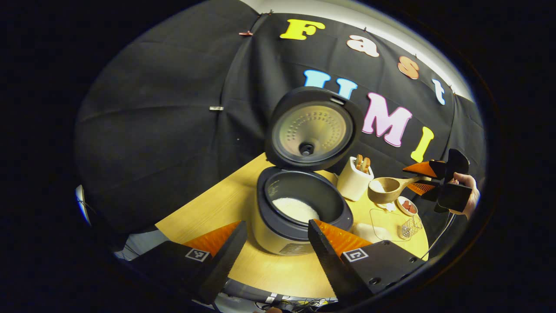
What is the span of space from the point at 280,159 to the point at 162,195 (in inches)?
30.89

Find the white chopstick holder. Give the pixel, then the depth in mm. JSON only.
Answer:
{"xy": [355, 178], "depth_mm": 522}

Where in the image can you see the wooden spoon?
(386,189)

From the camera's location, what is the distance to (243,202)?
434 mm

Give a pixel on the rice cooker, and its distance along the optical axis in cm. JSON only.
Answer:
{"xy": [299, 208], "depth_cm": 38.6}

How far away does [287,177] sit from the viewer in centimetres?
38.4

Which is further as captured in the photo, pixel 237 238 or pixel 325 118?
pixel 325 118

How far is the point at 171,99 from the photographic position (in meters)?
0.48

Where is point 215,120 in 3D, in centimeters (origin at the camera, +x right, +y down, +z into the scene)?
(-43.6, -30.8, 86.6)

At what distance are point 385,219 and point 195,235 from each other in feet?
2.47

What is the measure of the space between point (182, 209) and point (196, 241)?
1.076 ft

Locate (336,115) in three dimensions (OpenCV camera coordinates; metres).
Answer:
(0.132, -0.112, 0.281)

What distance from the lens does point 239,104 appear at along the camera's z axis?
2.802ft

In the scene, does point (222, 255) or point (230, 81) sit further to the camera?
point (230, 81)

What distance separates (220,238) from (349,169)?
0.60 m

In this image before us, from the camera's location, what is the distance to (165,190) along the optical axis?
24.12 inches

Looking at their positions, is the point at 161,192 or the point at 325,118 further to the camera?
the point at 161,192

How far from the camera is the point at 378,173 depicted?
0.77 meters

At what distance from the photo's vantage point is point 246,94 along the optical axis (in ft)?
2.71

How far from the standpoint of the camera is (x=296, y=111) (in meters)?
0.28
